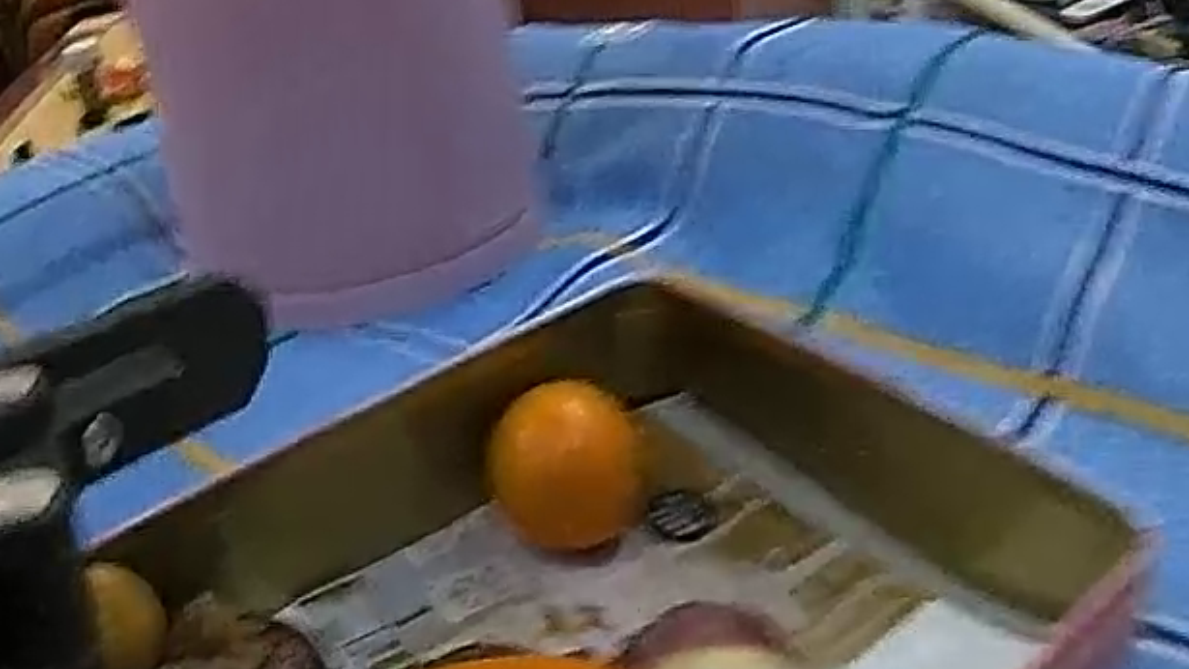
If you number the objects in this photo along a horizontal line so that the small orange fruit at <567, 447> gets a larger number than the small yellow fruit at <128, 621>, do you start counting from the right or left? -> left
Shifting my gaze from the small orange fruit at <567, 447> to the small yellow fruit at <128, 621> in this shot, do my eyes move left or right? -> left
